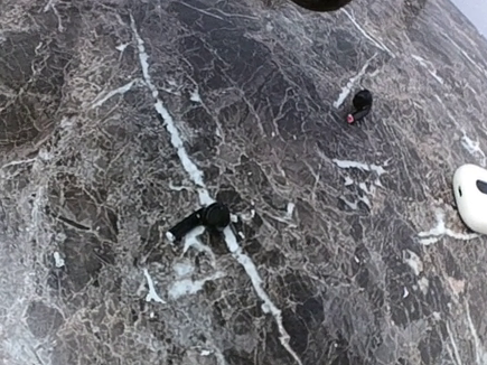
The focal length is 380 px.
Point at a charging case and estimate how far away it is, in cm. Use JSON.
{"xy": [480, 197], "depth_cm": 21.8}
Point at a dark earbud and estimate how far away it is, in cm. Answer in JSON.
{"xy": [214, 216], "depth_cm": 19.1}
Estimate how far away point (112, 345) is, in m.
0.154
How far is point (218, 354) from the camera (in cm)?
16.2
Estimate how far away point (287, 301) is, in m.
0.180
